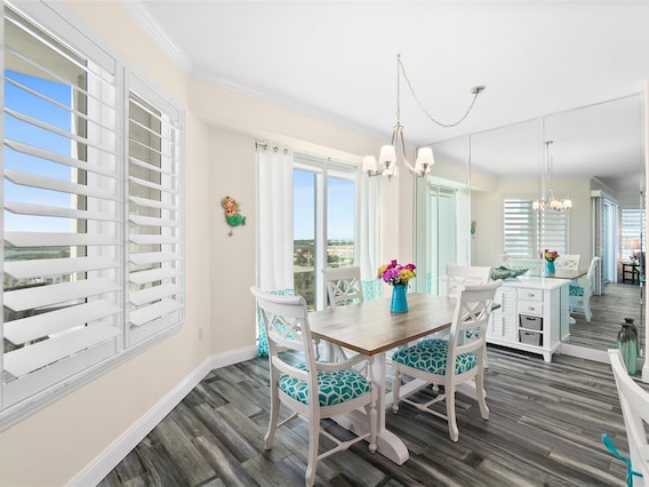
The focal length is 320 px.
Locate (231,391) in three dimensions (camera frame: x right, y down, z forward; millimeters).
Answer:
(-807, 1289, 2797)

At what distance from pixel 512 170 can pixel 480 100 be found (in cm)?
125

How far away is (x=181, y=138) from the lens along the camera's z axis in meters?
2.68

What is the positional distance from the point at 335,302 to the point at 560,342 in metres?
2.70

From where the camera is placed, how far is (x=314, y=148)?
12.5 ft

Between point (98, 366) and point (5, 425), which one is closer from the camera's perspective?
point (5, 425)

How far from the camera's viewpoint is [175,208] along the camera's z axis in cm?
249

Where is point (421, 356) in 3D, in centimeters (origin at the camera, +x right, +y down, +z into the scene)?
(70, 81, 227)

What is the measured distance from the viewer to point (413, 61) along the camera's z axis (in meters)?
2.57

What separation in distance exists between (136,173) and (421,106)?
2837 millimetres

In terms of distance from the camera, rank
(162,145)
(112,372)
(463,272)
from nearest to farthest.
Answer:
(112,372)
(162,145)
(463,272)

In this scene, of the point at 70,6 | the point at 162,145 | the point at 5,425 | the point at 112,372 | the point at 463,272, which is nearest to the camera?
the point at 5,425

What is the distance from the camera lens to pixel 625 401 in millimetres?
810

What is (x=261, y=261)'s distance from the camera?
11.7ft

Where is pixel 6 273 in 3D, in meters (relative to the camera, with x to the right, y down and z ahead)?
(-1.28, 0.12, 1.32)

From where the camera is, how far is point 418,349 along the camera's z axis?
2.38m

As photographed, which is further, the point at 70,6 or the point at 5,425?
the point at 70,6

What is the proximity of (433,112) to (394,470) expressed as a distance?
3.42m

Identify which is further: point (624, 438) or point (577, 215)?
point (577, 215)

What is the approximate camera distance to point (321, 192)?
4.21 metres

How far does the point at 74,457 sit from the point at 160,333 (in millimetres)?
827

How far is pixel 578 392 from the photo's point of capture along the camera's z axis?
268 cm

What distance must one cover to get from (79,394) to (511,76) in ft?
12.6
